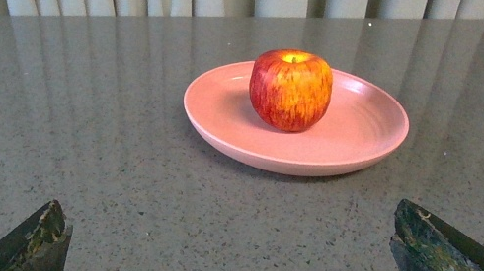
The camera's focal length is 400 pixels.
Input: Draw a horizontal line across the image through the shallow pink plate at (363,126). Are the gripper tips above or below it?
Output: Below.
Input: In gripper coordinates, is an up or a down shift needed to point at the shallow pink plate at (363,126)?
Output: Down.
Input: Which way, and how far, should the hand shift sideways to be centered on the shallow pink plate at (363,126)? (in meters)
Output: Right: 0.151 m.
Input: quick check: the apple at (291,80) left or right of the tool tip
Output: Right.
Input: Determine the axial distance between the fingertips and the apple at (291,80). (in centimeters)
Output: 21.5 cm.
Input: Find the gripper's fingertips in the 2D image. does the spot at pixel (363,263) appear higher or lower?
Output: Lower.
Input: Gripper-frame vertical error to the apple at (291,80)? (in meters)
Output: Down: 0.060 m.
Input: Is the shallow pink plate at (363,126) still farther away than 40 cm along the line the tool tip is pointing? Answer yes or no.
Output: No.
